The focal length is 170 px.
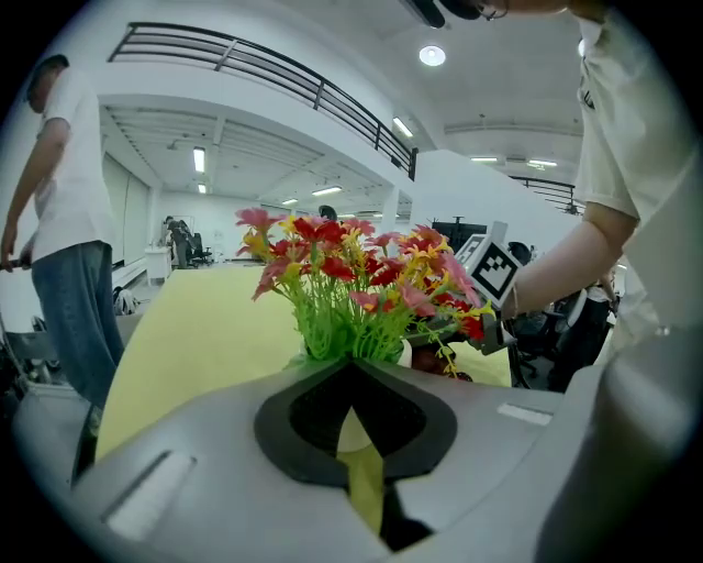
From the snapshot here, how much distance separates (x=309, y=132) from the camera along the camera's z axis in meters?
1.753

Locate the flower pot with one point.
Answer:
(409, 355)

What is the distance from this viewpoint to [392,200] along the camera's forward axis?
11.286 ft

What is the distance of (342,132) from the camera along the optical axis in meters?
2.041

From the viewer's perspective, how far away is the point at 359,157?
95.63 inches
